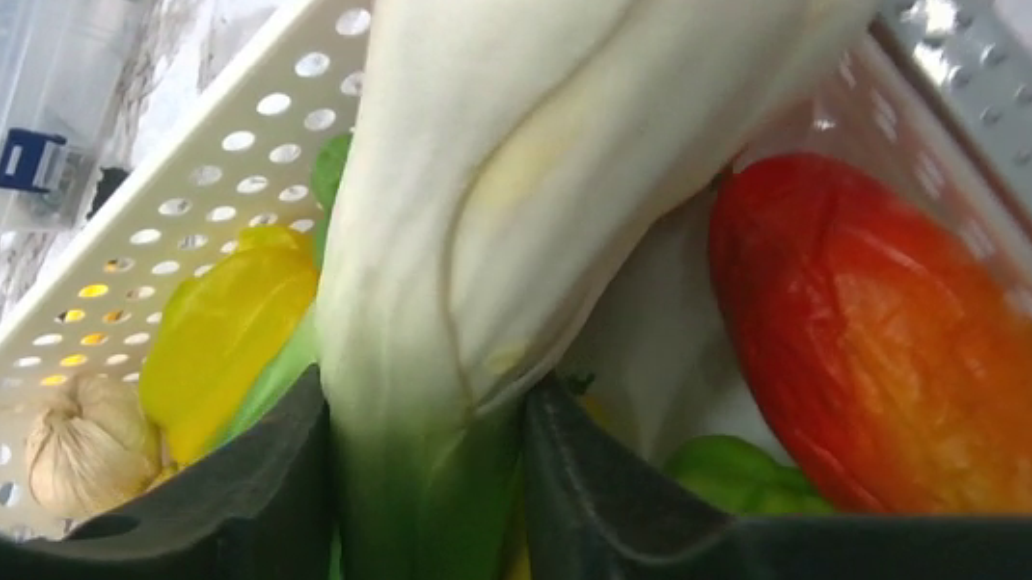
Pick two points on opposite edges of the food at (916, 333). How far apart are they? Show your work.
Real size ≈ 4.5 cm
Opposite edges: (790, 451), (985, 270)
Size in pixels = √((985 - 790)² + (451 - 270)²) = 266 px
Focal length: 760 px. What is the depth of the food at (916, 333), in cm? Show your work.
Depth = focal length · real size / size in pixels = 760 · 4.5 / 266 = 12.9 cm
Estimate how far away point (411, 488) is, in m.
0.113
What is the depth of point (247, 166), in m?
0.201
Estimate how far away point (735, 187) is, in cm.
15.1
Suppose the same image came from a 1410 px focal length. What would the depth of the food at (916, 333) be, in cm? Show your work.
Depth = focal length · real size / size in pixels = 1410 · 4.5 / 266 = 23.9 cm
